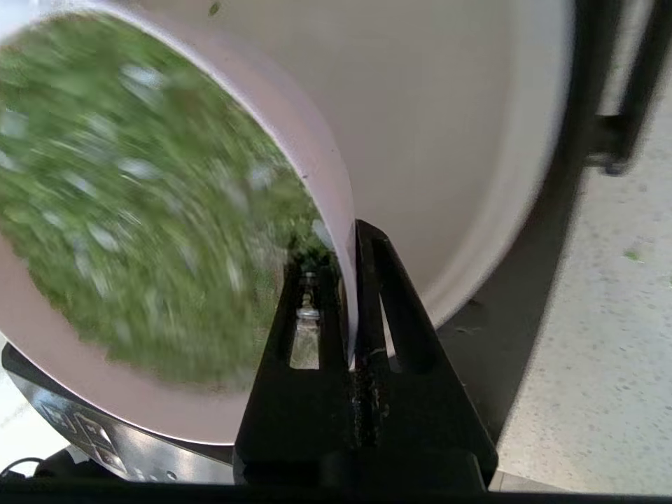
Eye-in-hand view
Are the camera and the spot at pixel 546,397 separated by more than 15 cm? yes
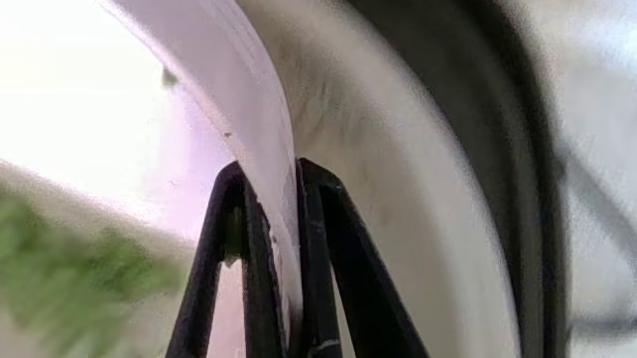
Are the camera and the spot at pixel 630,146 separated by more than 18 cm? yes
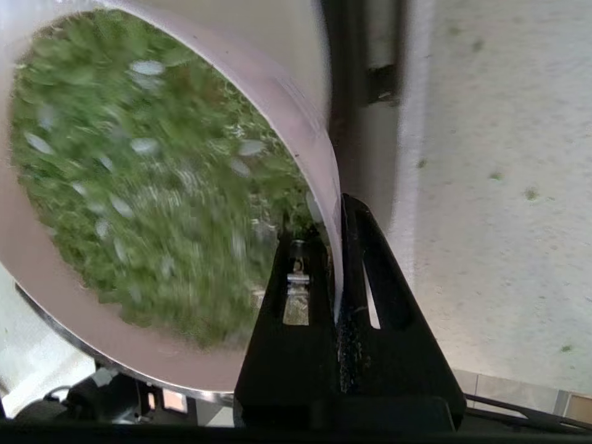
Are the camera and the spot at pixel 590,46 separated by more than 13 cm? yes
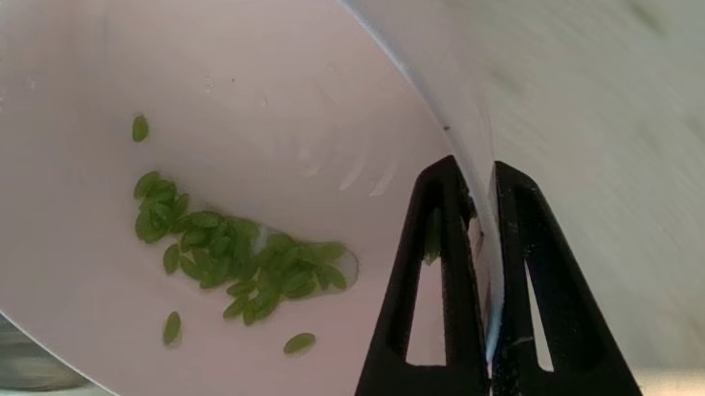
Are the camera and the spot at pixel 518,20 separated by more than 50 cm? no
